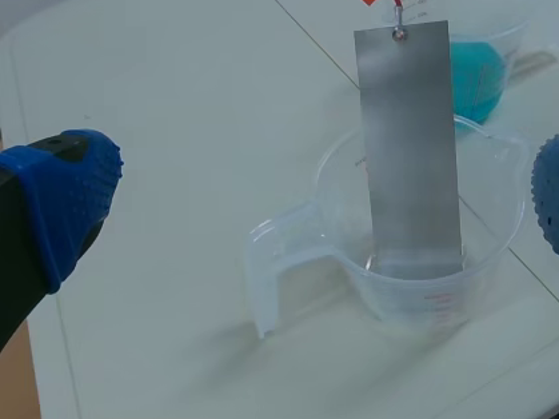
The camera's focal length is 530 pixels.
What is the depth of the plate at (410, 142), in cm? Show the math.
Real span ≈ 4.5 cm
Opposite edges: (364, 154), (456, 148)
Apparent span = √((456 − 364)² + (154 − 148)²) = 92 px
Distance from the camera = focal length × real span ÷ apparent span = 530 × 4.5 ÷ 92 = 25.9 cm
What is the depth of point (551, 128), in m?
0.350
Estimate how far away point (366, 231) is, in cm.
32.2
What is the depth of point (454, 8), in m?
0.383
